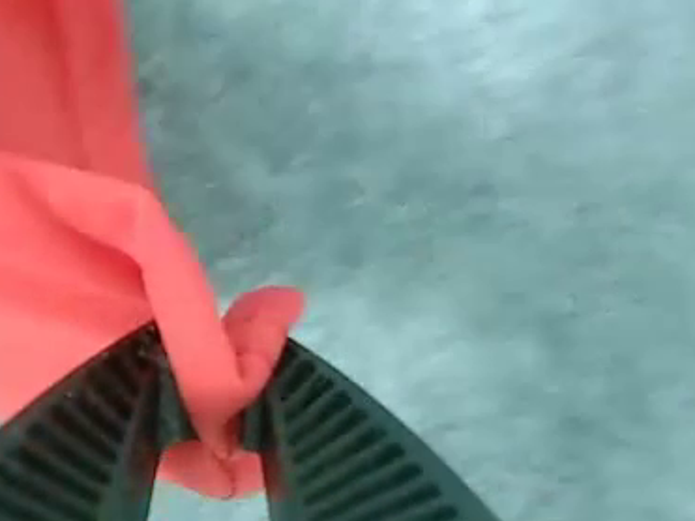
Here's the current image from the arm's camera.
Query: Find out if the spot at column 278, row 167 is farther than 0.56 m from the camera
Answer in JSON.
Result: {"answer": false}
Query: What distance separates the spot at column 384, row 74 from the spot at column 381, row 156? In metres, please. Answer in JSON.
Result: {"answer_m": 0.025}
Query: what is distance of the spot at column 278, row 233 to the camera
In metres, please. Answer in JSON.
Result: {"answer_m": 0.260}
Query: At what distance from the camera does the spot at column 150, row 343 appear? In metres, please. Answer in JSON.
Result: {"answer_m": 0.124}
